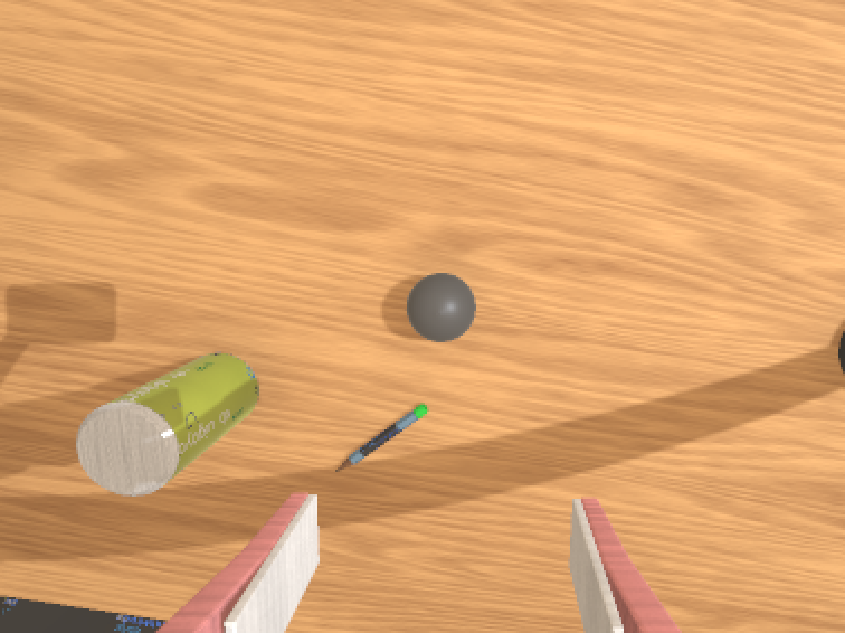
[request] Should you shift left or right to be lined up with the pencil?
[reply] left
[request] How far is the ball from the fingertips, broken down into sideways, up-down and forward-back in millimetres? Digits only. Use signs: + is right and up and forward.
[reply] [-24, 17, 242]
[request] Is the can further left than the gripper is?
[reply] Yes
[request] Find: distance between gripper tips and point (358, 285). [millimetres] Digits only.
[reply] 315
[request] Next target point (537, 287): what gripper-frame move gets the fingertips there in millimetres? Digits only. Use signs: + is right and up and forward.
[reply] [55, 25, 299]
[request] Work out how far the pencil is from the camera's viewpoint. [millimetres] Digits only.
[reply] 428
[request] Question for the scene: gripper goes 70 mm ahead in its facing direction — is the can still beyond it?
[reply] Yes
